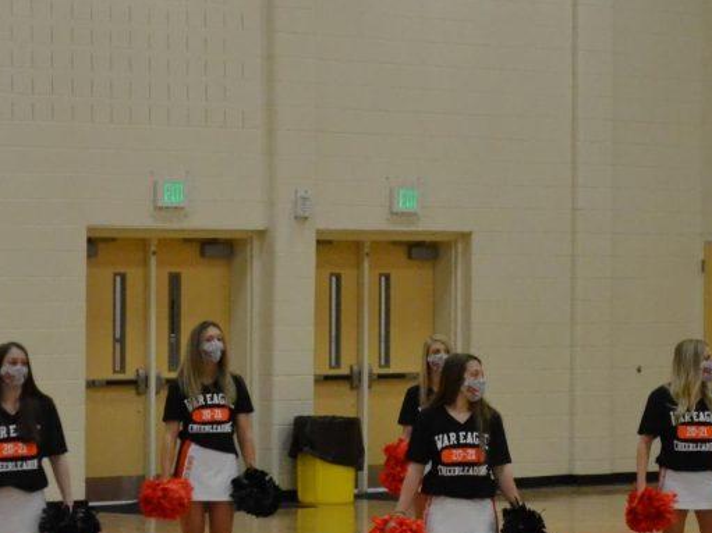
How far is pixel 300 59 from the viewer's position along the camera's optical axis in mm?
19986

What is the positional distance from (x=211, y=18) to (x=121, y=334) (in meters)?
3.13

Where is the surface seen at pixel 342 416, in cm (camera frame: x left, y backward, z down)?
(14, -2048, 149)

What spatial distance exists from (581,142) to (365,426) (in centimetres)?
376

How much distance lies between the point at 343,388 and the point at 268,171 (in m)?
2.56

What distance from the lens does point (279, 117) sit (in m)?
19.9

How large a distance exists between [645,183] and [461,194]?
89.1 inches

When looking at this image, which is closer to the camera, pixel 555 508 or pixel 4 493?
pixel 4 493

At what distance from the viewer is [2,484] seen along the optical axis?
34.3ft

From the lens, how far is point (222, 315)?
2030 cm

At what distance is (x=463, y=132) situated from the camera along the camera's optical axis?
2110cm

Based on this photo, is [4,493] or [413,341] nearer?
[4,493]

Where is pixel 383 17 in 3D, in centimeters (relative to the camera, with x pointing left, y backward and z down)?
(-28, -2058, -249)

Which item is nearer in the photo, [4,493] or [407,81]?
[4,493]

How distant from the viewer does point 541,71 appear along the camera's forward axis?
849 inches

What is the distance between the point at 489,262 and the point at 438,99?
5.86ft

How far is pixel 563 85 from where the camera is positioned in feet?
71.2

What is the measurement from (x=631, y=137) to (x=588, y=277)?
1.59 metres

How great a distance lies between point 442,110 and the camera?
68.8 feet

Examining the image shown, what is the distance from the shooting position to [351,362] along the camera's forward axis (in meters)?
21.1

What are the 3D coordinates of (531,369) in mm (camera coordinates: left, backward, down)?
(-1837, -21629, 1078)
